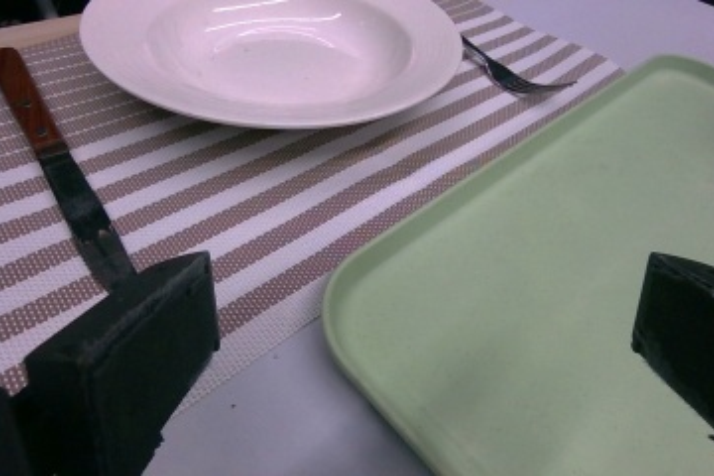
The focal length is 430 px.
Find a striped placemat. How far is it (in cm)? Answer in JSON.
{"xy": [276, 199], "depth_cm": 20.6}
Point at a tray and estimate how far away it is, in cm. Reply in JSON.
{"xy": [480, 302], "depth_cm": 18.1}
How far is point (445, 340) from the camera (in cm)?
16.8
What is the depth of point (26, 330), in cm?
15.2
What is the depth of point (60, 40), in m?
0.272
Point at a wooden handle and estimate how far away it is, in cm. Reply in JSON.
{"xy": [2, 58], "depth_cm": 23.5}
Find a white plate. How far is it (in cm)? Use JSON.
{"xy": [270, 64], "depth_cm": 26.7}
